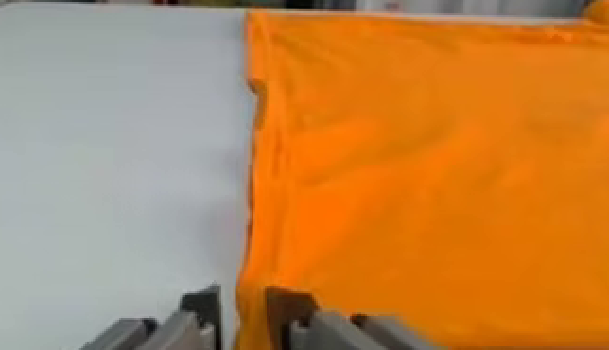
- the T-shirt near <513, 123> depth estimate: 0.409 meters.
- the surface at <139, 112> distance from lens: 0.390 meters.
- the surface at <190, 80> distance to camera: 0.444 meters.
